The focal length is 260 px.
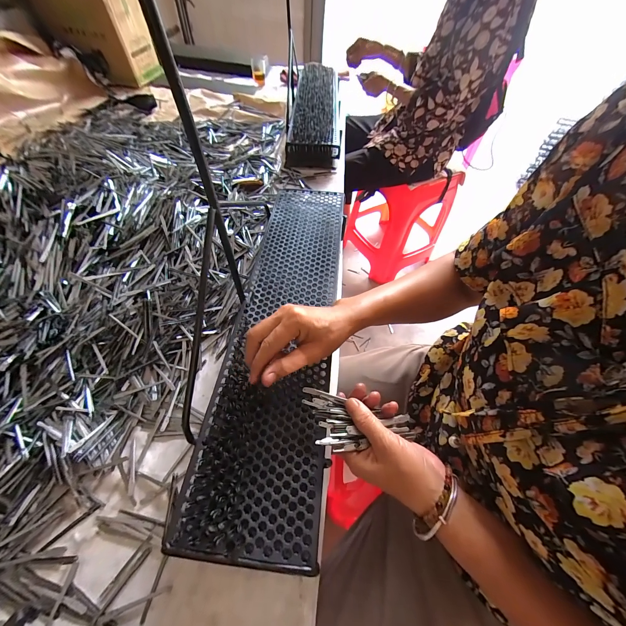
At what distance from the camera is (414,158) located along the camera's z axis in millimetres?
908

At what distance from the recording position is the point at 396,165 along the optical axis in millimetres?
937

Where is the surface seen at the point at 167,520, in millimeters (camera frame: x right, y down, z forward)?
(-167, 238, 302)

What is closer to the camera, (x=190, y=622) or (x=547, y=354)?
(x=547, y=354)

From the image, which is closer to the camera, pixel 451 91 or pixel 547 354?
pixel 547 354

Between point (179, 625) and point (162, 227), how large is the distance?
20.88 inches

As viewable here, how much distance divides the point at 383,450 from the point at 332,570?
0.265 m

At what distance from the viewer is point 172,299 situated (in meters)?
0.438

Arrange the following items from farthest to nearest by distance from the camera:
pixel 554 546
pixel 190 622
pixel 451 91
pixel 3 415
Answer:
pixel 451 91
pixel 3 415
pixel 190 622
pixel 554 546

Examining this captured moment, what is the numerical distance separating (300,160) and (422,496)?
2.583 ft

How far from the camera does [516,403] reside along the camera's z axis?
0.219 meters

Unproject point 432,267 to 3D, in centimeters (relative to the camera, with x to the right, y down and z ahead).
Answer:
(17.1, -6.6, 37.6)

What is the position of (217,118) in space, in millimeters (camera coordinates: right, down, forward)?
(-328, -670, 905)

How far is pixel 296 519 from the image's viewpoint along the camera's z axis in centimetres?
25.4

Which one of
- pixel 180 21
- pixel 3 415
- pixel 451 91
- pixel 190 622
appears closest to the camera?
pixel 190 622

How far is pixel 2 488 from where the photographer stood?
0.307m

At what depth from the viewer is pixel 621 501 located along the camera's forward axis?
15.0cm

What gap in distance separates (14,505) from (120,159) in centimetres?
61.2

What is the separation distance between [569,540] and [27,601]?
49.1cm

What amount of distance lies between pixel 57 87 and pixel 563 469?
60.35 inches

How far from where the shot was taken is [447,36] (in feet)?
2.298

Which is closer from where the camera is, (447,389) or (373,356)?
(447,389)

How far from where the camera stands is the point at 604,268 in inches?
7.19
